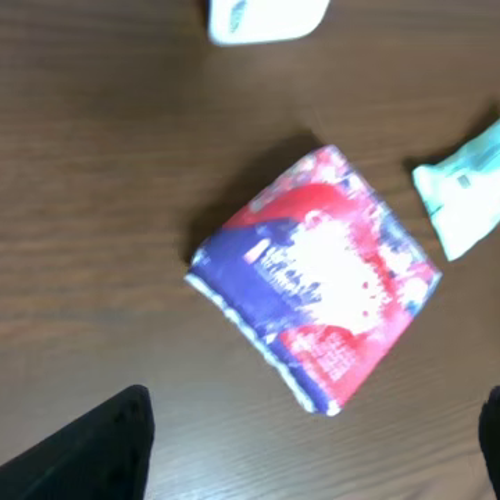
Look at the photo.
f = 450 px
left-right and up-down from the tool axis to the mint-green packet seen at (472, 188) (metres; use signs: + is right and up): (+0.12, -0.04)
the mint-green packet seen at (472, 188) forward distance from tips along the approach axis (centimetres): 27
